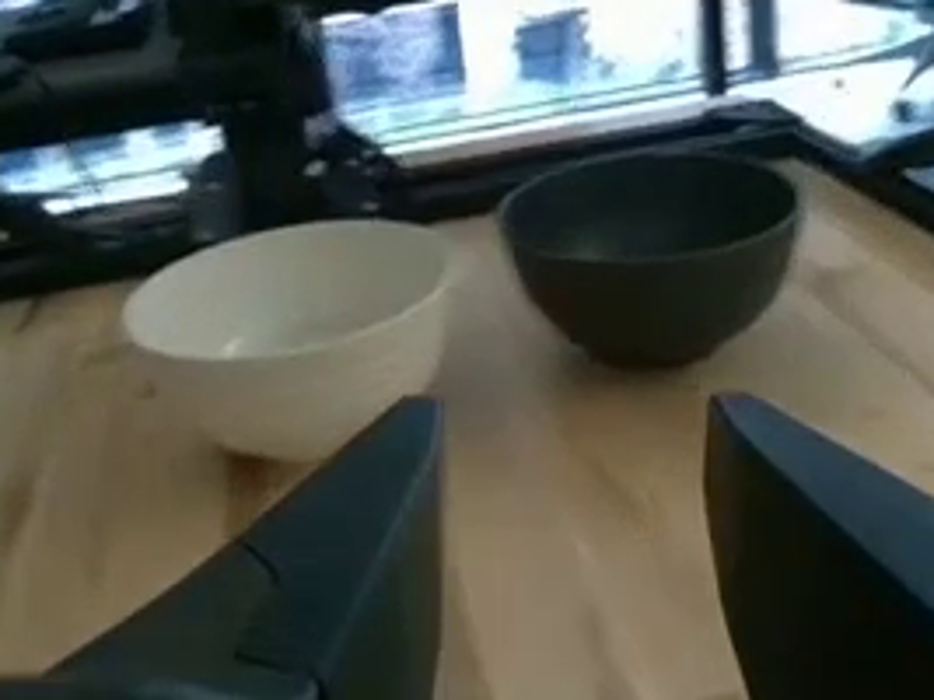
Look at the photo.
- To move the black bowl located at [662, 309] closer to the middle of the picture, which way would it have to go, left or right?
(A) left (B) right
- A
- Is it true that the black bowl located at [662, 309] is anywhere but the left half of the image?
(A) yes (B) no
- A
